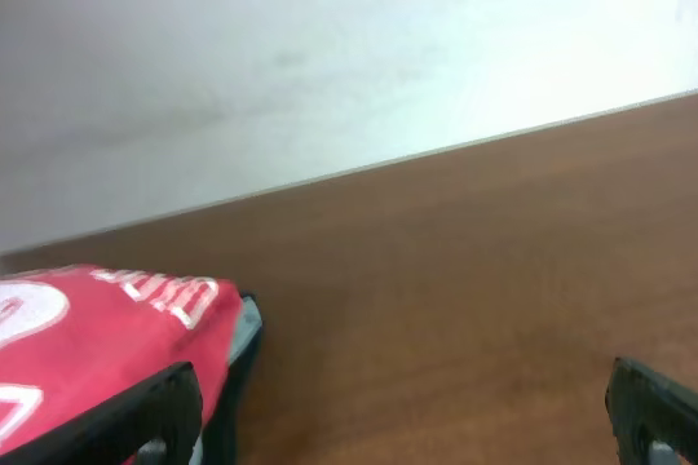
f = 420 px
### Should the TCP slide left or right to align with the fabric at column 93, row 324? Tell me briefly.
Looks like left.

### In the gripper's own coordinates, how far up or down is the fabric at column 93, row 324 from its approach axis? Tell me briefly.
Shift 75 mm down.

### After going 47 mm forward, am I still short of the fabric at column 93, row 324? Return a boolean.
true

